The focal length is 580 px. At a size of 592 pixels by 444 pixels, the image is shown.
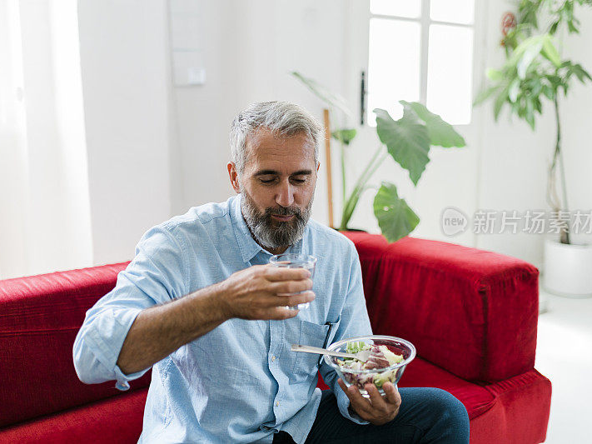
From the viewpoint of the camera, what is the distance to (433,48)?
11.2 feet

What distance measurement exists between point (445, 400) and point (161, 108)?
6.04 feet

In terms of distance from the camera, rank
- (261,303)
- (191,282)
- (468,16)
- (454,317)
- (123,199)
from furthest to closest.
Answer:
(468,16) > (123,199) > (454,317) > (191,282) > (261,303)

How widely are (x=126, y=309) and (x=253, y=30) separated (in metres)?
2.06

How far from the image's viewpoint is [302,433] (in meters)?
1.22

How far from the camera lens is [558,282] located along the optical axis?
144 inches

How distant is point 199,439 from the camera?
3.67ft

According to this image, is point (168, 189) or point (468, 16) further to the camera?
point (468, 16)

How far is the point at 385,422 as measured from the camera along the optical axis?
122 centimetres

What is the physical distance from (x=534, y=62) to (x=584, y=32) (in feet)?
2.67

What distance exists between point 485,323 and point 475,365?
13cm

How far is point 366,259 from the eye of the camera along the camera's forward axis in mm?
1898

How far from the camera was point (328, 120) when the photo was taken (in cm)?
286

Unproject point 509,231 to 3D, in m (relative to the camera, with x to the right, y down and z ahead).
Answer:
(1.46, 0.07, 3.95)

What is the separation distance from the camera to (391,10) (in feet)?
10.5

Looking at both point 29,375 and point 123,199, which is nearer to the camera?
point 29,375

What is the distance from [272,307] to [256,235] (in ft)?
1.09

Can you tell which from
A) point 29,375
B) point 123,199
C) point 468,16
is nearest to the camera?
point 29,375

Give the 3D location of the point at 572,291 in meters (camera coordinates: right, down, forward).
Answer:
(1.73, 0.43, 3.61)

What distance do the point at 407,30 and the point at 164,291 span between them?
268 centimetres

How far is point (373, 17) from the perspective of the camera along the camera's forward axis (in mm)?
3101

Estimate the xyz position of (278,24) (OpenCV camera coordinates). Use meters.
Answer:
(-0.08, -0.91, 2.67)

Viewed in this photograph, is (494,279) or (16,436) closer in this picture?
(16,436)
